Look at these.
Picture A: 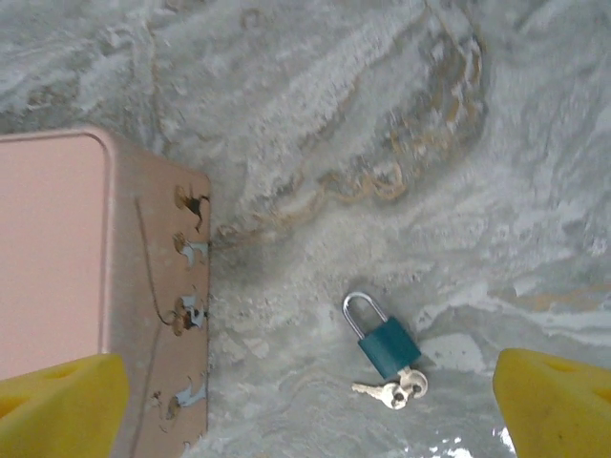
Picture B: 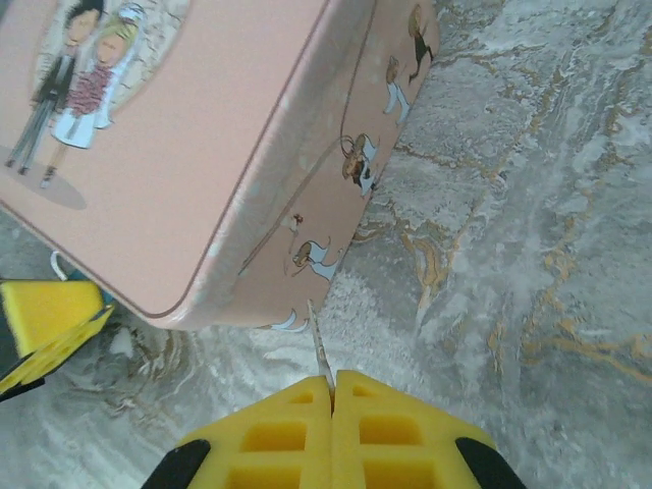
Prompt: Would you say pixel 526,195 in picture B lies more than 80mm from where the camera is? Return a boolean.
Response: true

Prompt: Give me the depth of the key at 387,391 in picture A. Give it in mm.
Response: about 203mm

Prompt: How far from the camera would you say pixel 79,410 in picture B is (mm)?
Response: about 254mm

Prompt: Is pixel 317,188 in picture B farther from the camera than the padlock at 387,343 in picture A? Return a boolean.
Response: false

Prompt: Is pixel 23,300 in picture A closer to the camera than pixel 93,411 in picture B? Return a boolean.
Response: true

